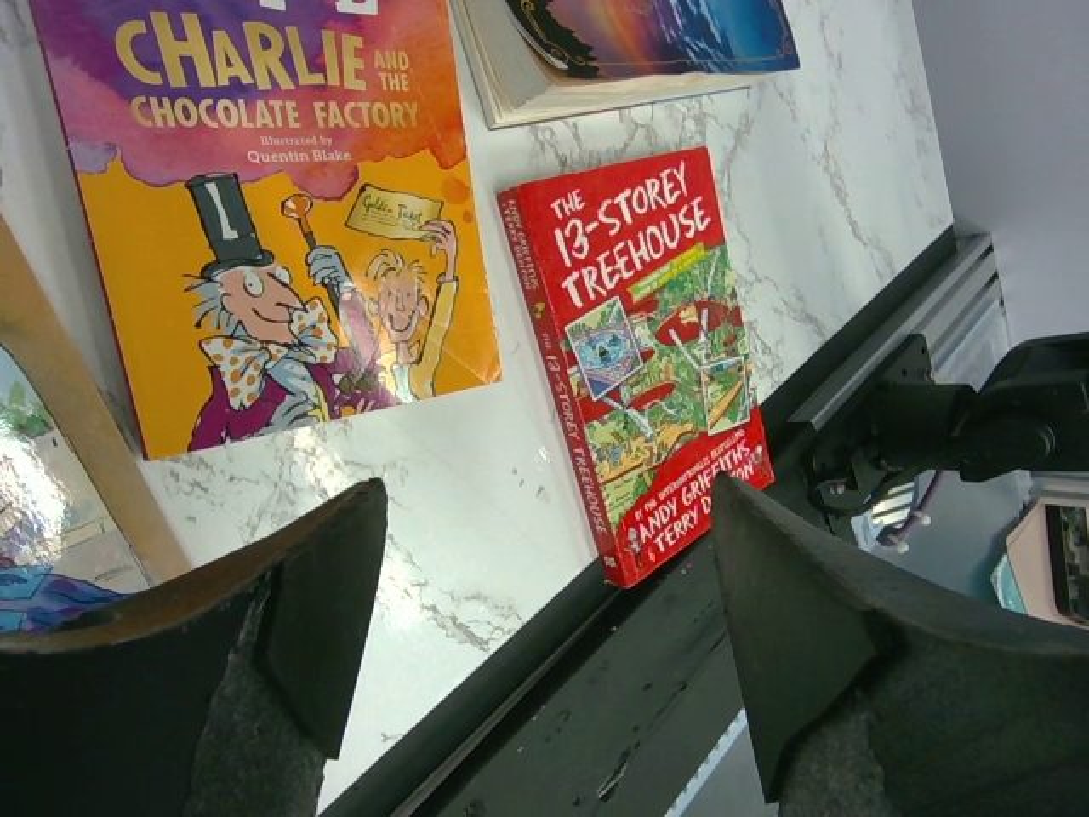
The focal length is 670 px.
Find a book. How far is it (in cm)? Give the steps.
Pixel: (618, 245)
Edge pixels: (601, 168), (687, 543)
Apparent size = √((687 - 601)² + (543 - 168)²) = 385 px
Physical size ≈ 19.6 cm
Distance = focal length × physical size / apparent size = 670 × 19.6 / 385 = 34.1 cm
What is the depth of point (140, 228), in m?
0.20
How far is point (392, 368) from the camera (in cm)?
24.6
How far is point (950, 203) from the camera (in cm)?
67.1
